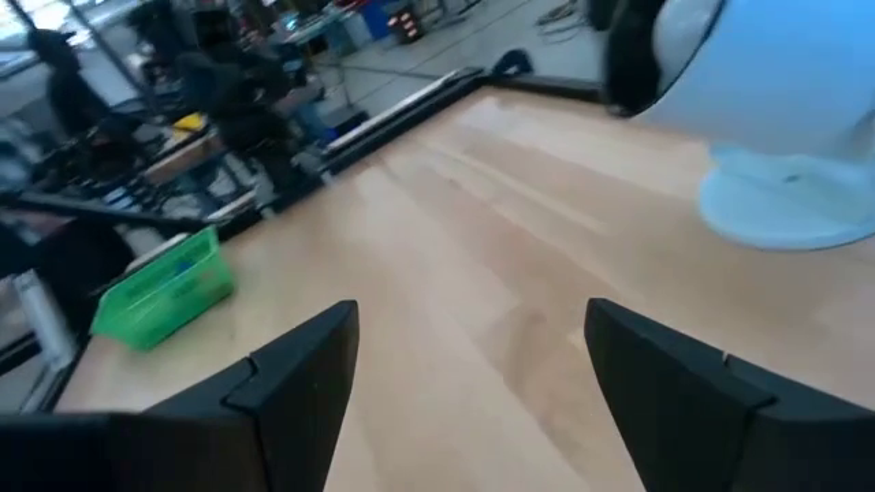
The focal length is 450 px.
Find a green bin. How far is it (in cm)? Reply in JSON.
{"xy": [166, 295], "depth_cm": 49.7}
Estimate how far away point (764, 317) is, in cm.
23.4
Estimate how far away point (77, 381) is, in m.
0.53
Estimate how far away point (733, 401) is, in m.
0.06
